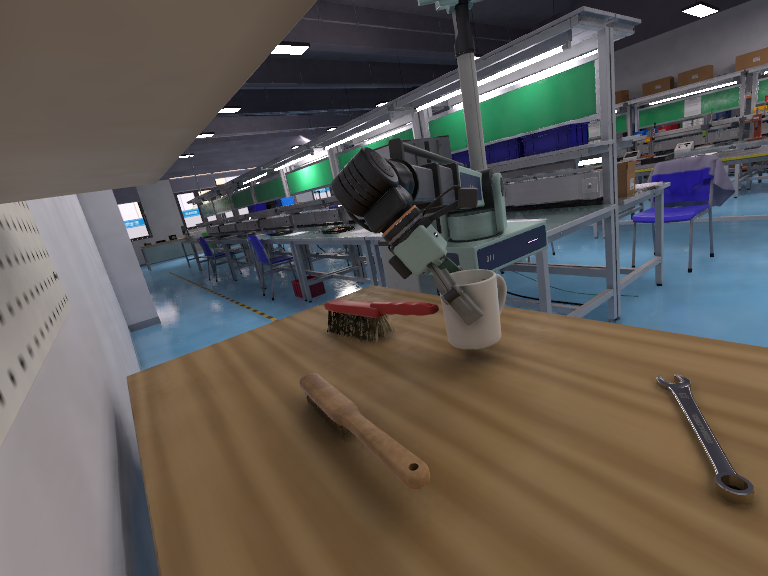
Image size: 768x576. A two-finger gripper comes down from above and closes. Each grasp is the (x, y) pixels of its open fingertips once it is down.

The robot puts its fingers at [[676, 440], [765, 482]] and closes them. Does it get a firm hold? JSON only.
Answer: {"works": false, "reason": "slips"}

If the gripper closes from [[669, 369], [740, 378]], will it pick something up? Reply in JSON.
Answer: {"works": false, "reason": "misses"}

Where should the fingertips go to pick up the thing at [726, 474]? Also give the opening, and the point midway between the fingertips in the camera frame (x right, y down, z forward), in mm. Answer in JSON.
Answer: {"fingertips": [[659, 427], [743, 432]], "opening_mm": 61, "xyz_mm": [285, 128, 337]}

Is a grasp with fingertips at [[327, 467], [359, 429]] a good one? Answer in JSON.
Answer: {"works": false, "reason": "finger_hits_object"}

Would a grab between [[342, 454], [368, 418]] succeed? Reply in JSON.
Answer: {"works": true}

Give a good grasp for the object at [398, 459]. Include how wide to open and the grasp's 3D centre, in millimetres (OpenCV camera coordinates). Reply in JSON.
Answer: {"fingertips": [[325, 446], [377, 423]], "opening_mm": 62, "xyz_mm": [-35, 163, 414]}

